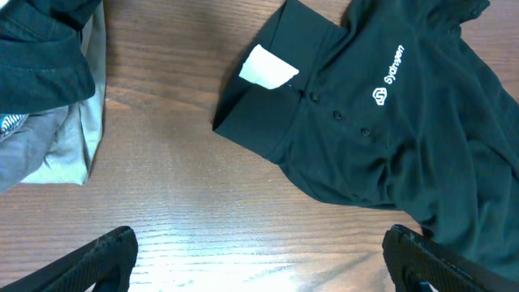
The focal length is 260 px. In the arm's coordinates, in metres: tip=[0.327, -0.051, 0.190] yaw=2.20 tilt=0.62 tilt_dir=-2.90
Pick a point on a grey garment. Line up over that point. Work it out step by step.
Grey garment: at (24, 147)
Going straight down, the gripper lands at: (211, 196)
Offset right in the image ~ -0.148 m
Offset up in the image ~ 0.043 m
Image right, in the arm's axes = (cos(yaw), sin(yaw)) = (cos(2.20), sin(2.20)) = (-0.589, 0.808)
Image up, in the arm's axes = (-sin(yaw), cos(yaw)) = (-0.808, -0.589)
Move = offset right * image right + offset up * image up = -0.148 * (-0.589, 0.808) + 0.043 * (-0.808, -0.589) = (0.052, -0.145) m
Target = tip + move = (0.327, -0.051) + (0.052, -0.145) = (0.379, -0.196) m
Distance to move = sqrt(0.052**2 + (-0.145)**2) = 0.154 m
Already lined up (within 0.02 m)? 0.154 >= 0.02, so no
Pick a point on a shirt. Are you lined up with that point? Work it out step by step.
Shirt: at (384, 130)
Going straight down, the gripper lands at: (211, 196)
Offset right in the image ~ 0.222 m
Offset up in the image ~ 0.084 m
Image right, in the arm's axes = (cos(yaw), sin(yaw)) = (cos(2.20), sin(2.20)) = (-0.589, 0.808)
Image up, in the arm's axes = (-sin(yaw), cos(yaw)) = (-0.808, -0.589)
Move = offset right * image right + offset up * image up = 0.222 * (-0.589, 0.808) + 0.084 * (-0.808, -0.589) = (-0.199, 0.130) m
Target = tip + move = (0.327, -0.051) + (-0.199, 0.130) = (0.128, 0.079) m
Distance to move = sqrt((-0.199)**2 + 0.130**2) = 0.238 m
Lined up (within 0.02 m)? 0.238 >= 0.02, so no
